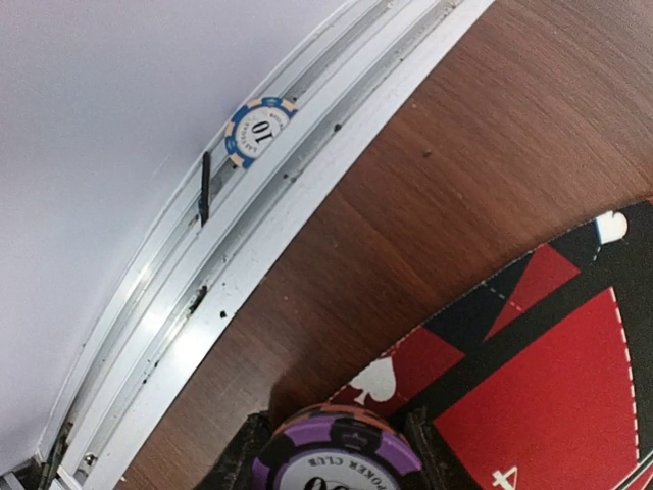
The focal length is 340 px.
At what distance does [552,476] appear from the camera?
0.086m

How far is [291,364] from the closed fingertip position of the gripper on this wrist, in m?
0.025

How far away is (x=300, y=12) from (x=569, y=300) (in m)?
0.167

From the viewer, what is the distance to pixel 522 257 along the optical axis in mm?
94

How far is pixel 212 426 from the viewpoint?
102mm

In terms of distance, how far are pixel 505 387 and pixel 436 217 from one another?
0.057 m

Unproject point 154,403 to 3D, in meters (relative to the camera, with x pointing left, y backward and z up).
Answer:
(0.069, -0.110, -0.056)

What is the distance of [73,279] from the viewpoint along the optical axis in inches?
5.21

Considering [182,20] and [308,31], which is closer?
[182,20]

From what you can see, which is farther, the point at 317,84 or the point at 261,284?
the point at 317,84

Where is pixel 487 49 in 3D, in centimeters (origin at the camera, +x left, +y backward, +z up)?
(-5.6, -10.4, 7.6)

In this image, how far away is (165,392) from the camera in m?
0.108

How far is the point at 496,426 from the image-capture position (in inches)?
3.56

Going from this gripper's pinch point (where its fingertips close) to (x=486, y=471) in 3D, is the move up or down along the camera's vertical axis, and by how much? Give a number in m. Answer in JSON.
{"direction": "down", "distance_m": 0.018}

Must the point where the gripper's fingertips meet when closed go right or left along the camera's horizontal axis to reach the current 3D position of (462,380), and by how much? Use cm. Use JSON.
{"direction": "right", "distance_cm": 3.7}

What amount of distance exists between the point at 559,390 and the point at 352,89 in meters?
0.132

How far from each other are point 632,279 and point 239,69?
0.181 metres

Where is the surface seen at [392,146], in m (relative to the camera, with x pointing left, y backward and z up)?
(-0.018, -0.104, 0.034)

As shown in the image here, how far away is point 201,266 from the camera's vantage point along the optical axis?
12.4cm

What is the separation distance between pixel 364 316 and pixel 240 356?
0.137ft

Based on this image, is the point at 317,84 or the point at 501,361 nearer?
the point at 501,361

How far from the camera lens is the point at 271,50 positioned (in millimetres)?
144

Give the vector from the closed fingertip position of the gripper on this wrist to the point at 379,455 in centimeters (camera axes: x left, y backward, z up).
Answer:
(-0.8, 3.0, 1.0)

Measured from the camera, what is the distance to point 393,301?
0.327ft

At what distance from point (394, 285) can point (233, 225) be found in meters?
0.064
